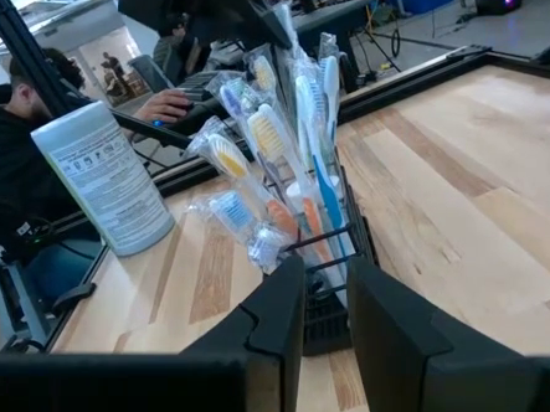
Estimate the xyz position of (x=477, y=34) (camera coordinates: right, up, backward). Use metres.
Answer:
(2.062, 1.751, -4.006)

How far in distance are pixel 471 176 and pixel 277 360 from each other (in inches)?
17.13

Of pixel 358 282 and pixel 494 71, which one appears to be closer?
pixel 358 282

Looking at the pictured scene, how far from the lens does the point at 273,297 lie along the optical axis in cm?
7.9

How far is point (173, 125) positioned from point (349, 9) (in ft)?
1.97

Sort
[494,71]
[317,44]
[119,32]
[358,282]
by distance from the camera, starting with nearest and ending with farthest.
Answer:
[358,282], [494,71], [317,44], [119,32]

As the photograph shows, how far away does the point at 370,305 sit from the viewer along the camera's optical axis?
0.08 m

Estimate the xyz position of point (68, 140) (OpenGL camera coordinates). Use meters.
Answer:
(-0.271, 0.086, -0.536)

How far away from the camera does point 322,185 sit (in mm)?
254

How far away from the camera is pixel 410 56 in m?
4.20

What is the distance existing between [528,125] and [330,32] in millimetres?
796

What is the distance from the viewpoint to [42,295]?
3.699 feet

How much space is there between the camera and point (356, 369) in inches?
11.31

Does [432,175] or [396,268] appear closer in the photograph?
[396,268]

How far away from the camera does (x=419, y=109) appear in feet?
2.16

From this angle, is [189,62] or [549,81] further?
[549,81]

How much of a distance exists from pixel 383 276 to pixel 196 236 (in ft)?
1.68

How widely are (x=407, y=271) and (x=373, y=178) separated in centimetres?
19.5

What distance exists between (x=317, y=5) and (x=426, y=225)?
139.1 centimetres

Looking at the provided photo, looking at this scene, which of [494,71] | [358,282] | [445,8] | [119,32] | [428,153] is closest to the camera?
[358,282]

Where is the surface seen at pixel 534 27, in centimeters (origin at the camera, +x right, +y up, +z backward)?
(232.5, 159.5, -350.0)

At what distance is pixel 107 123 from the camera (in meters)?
0.57

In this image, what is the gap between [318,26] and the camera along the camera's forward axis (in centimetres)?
112.8
